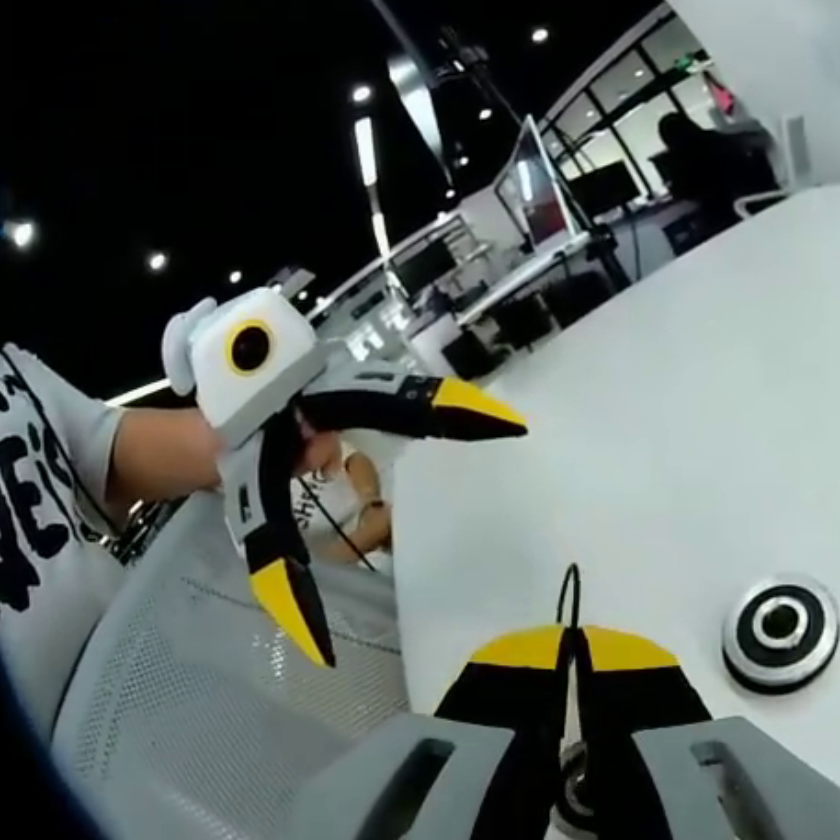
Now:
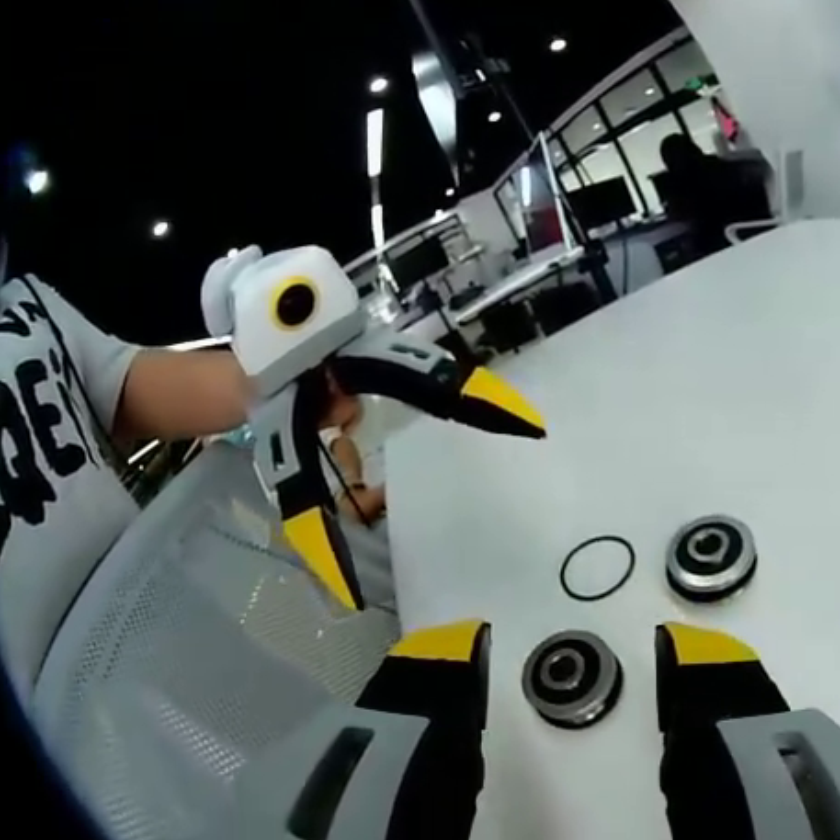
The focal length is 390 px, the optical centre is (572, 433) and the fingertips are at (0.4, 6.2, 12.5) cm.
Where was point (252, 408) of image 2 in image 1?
[222, 462]
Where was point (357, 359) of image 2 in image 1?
[325, 394]
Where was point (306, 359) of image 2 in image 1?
[270, 403]
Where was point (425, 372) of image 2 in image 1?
[394, 393]
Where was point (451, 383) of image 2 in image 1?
[421, 399]
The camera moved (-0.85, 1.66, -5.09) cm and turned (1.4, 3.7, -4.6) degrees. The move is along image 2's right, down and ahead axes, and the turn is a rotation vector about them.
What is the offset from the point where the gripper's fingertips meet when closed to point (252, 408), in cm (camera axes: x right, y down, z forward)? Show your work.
In image 1: (222, 462)
Lens distortion: too large to triangulate
Depth ≈ 16.2 cm
Right of the camera ≈ -17.7 cm
Down from the camera ≈ -1.3 cm
From the fingertips = (right, down, depth) - fingertips = (-17.7, -1.3, 16.2) - (0.4, 6.2, 12.5) = (-18.1, -7.5, 3.7) cm
If I closed now, would that point be between the fingertips? no
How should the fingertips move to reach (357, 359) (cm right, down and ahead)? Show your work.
In image 1: (325, 394)
Lens distortion: too large to triangulate
Depth ≈ 19.3 cm
Right of the camera ≈ -12.1 cm
Down from the camera ≈ -4.2 cm
From the fingertips = (right, down, depth) - fingertips = (-12.1, -4.2, 19.3) - (0.4, 6.2, 12.5) = (-12.5, -10.4, 6.8) cm
If I closed now, would that point be between the fingertips? no
